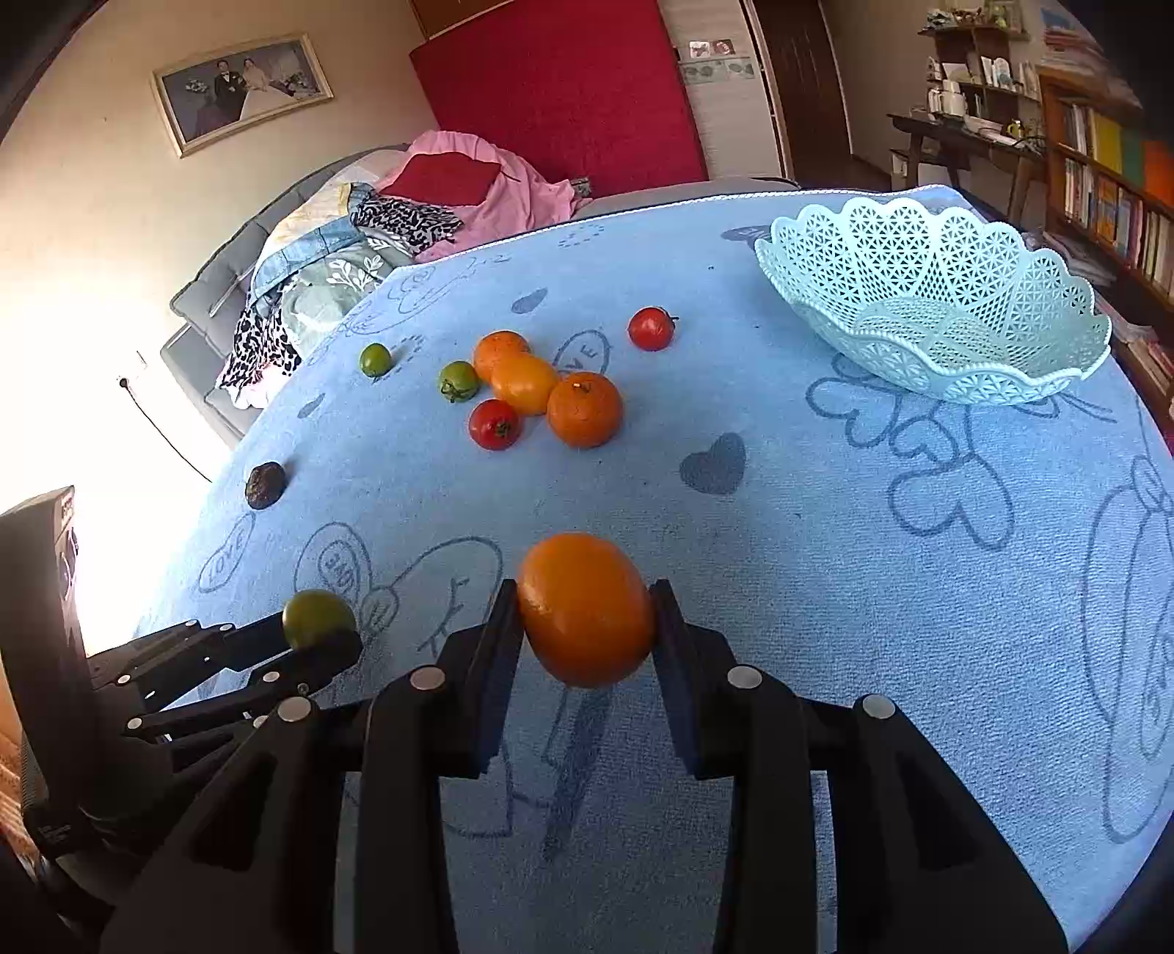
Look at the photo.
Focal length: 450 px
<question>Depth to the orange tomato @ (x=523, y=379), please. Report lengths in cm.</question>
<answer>24.7 cm</answer>
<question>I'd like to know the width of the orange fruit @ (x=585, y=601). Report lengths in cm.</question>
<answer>3.1 cm</answer>
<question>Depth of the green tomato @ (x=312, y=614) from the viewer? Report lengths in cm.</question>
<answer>16.5 cm</answer>
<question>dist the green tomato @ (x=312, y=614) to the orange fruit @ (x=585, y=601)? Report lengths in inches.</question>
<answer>5.4 in</answer>
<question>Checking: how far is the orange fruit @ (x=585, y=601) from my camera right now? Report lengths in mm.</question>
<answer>102 mm</answer>
